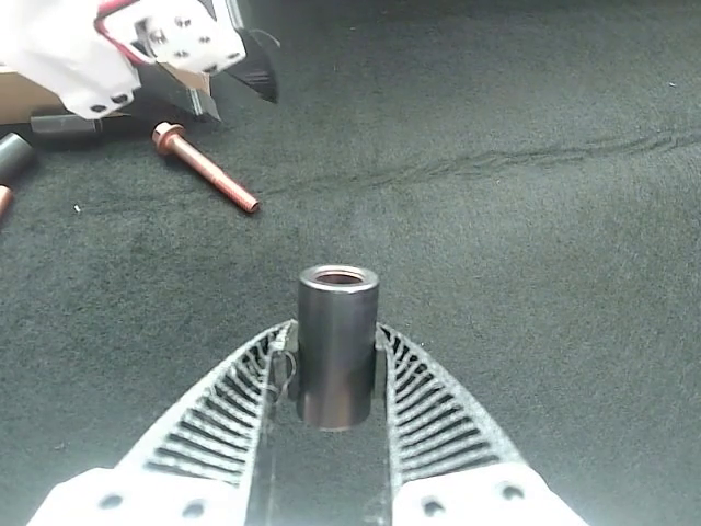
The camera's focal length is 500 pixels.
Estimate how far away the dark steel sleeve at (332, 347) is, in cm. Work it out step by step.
Actual span: about 1.8 cm
Edge pixels: (298, 346), (374, 349)
Span in the image = sqrt((374 - 298)^2 + (349 - 346)^2) = 76 px
Depth = focal length * actual span / span in the image = 500 * 1.8 / 76 = 11.8 cm
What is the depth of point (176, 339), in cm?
25.7
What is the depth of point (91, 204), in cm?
29.4
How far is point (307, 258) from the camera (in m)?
0.284
